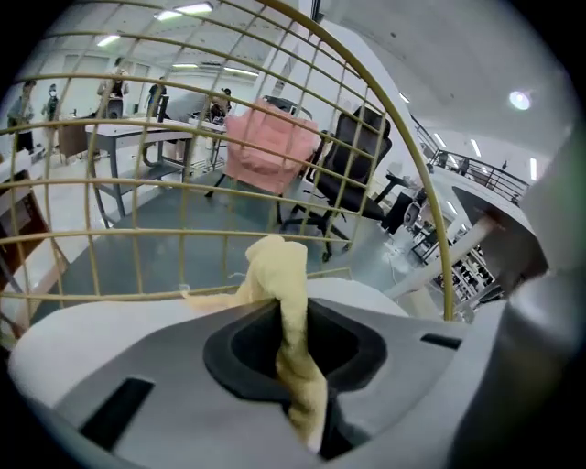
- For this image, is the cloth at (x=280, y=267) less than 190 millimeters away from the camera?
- Yes.
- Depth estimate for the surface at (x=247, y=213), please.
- Approx. 1043 millimeters.
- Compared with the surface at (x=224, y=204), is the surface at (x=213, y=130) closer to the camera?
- No.
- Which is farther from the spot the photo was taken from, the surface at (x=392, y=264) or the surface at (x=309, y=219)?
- The surface at (x=392, y=264).
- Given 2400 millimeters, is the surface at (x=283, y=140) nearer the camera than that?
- Yes.
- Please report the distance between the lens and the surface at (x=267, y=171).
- Approx. 875 millimeters.
